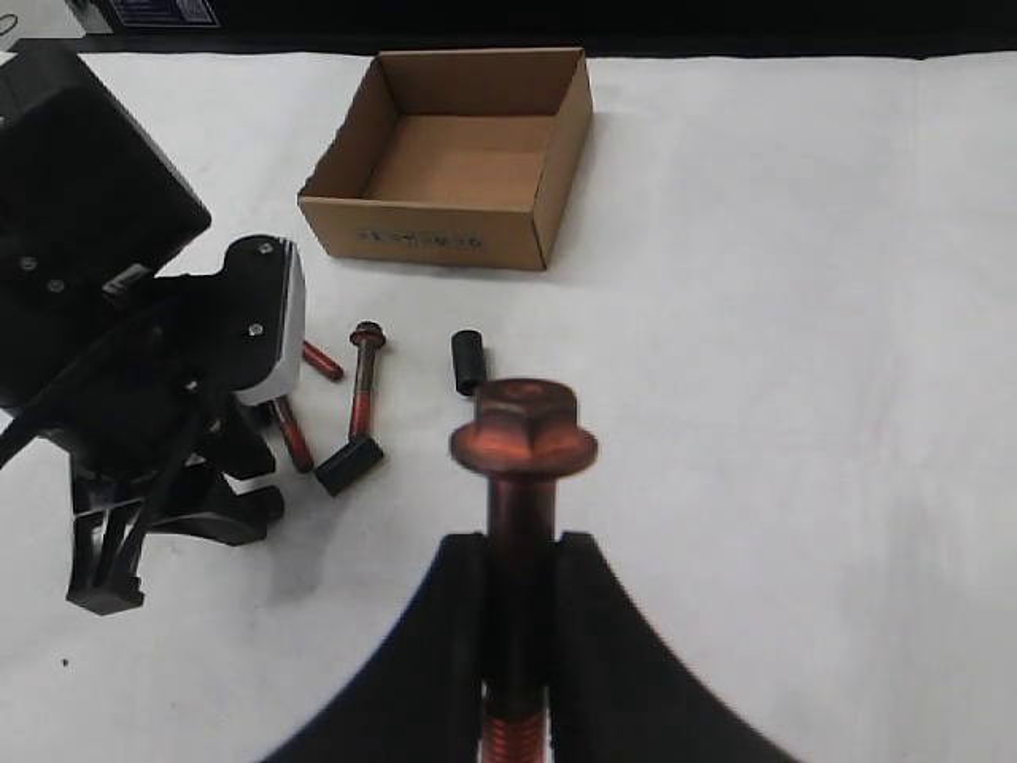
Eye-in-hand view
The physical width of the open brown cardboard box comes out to 17 centimeters.
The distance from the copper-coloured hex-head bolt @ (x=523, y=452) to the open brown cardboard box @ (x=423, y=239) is 38 centimeters.
